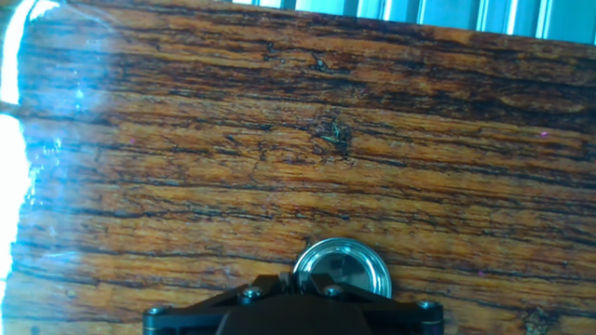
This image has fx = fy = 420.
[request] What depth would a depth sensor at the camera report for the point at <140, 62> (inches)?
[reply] 10.6
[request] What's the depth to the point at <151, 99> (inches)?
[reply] 10.6
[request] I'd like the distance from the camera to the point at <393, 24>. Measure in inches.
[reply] 10.7
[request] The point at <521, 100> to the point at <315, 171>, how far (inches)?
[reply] 5.5
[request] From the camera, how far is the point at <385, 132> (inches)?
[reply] 10.7
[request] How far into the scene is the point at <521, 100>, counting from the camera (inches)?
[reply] 10.7
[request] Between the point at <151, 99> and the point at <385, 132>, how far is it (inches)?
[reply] 6.0
